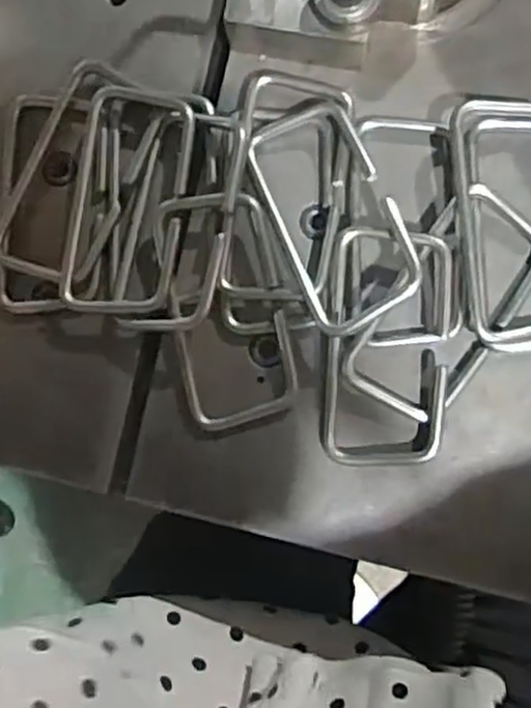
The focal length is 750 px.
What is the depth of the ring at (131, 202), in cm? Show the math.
Edges: (145, 91), (111, 316)
Real size ≈ 10.5 cm
Apparent size = √((145 − 111)² + (316 − 91)²) = 228 px
Depth = focal length × real size / apparent size = 750 × 10.5 / 228 = 34.5 cm
